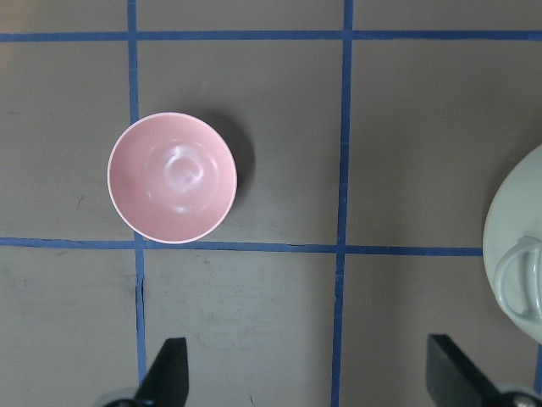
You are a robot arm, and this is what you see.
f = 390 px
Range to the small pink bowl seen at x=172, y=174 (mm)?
449 millimetres
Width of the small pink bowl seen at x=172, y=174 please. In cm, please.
13.5 centimetres
